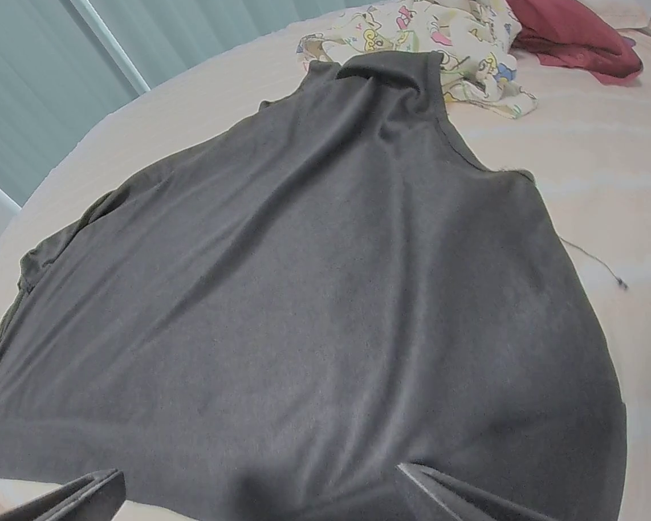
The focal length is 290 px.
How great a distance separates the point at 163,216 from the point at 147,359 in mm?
164

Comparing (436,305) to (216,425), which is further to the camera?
(436,305)

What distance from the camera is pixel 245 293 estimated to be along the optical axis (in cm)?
18.0

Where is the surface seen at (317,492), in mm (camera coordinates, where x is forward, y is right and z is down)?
(99, 1, 94)

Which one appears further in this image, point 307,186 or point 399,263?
point 307,186

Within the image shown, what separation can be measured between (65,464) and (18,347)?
206mm

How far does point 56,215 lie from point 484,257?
71.5 centimetres

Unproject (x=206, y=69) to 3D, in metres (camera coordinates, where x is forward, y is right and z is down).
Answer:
(0.884, -0.355, -0.660)

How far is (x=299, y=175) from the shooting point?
0.241 meters

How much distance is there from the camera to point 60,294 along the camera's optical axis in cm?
24.7

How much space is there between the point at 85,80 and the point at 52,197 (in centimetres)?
117.3

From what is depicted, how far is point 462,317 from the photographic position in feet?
0.464

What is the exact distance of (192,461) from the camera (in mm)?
113

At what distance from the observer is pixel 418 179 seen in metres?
0.215

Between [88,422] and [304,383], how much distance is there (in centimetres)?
15.4

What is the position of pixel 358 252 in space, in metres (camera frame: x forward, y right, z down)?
(0.185, 0.020, -0.005)

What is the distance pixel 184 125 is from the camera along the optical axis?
1.607ft

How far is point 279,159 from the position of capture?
10.70 inches

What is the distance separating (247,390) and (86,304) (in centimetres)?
21.0

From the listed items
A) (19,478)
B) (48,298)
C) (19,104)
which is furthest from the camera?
(19,104)

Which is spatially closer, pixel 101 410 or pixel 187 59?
pixel 101 410

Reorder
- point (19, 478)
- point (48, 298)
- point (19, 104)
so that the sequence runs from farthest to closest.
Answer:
1. point (19, 104)
2. point (48, 298)
3. point (19, 478)

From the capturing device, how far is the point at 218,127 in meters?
0.414
